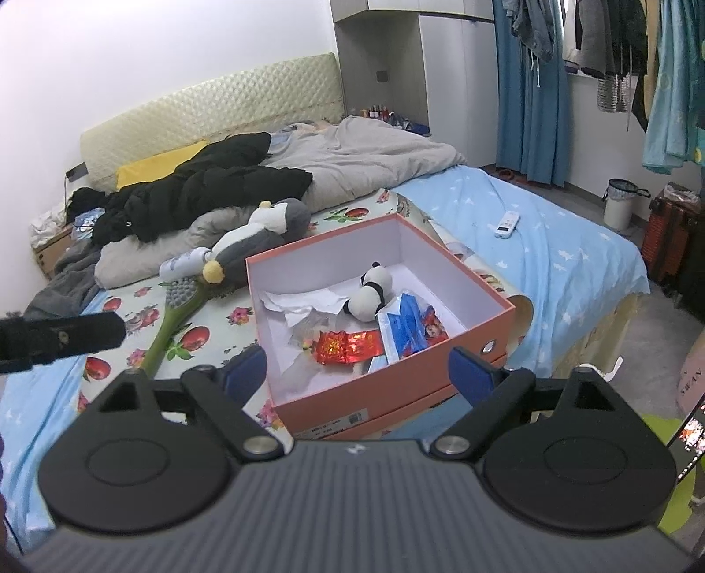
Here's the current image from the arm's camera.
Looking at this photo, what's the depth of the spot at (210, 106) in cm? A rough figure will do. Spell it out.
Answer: One hundred seventy-six centimetres
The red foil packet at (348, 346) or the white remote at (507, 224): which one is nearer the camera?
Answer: The red foil packet
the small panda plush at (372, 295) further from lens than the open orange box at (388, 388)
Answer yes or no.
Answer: Yes
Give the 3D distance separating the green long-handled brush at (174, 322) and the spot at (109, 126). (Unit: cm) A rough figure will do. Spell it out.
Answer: One hundred eighty-two centimetres
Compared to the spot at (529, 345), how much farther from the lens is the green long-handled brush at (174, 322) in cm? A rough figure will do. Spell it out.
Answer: Fourteen centimetres
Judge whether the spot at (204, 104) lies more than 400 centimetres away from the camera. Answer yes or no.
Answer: No
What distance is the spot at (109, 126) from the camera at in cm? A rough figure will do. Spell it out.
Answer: One hundred forty-nine centimetres
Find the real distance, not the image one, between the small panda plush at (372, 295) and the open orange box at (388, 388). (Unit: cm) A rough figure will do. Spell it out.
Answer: Twenty-two centimetres
